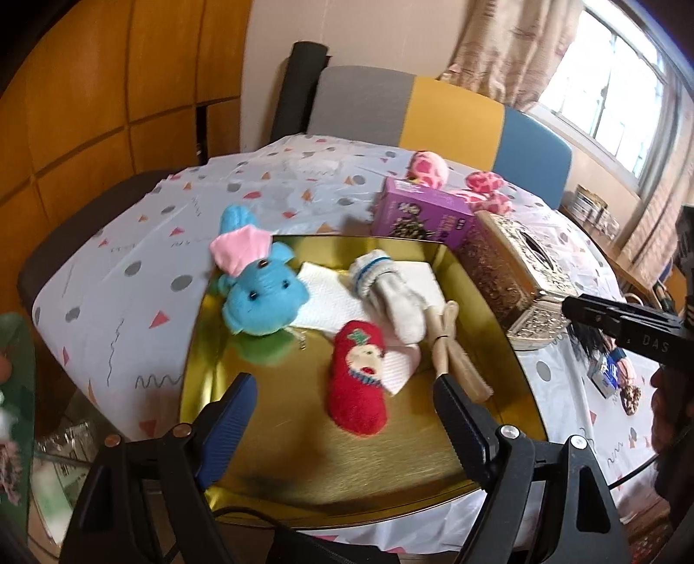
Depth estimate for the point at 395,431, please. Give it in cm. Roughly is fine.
about 21 cm
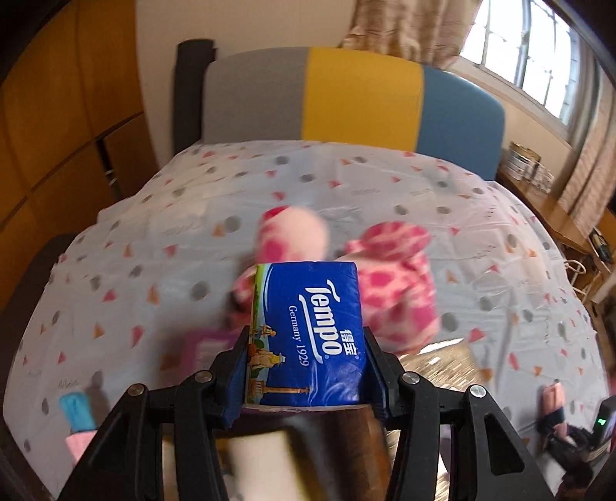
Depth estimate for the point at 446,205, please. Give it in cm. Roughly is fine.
about 47 cm
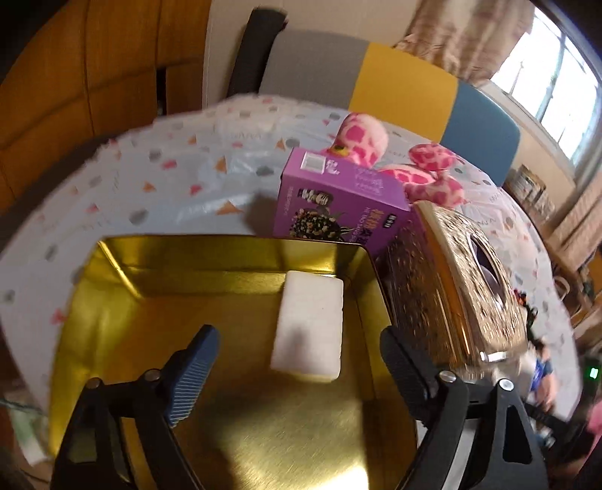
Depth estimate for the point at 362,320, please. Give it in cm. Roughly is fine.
about 22 cm
